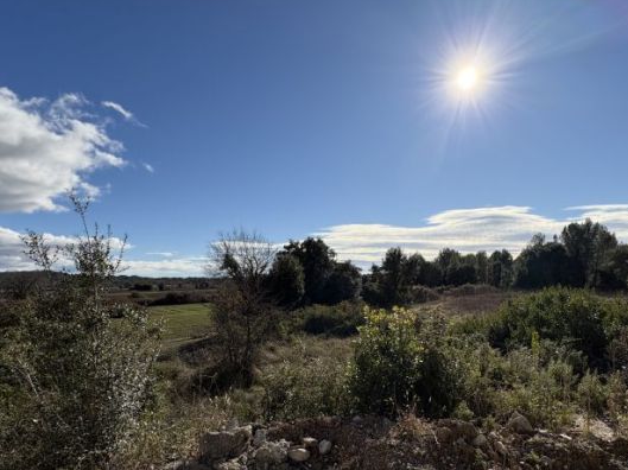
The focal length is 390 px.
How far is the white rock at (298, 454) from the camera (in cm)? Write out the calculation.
Opposite edges: (287, 454), (310, 454)
True size ≈ 18.3 cm
Apparent size = 310 - 287 = 23 px
Depth = focal length × true size / apparent size = 390 × 18.3 / 23 = 310.3 cm
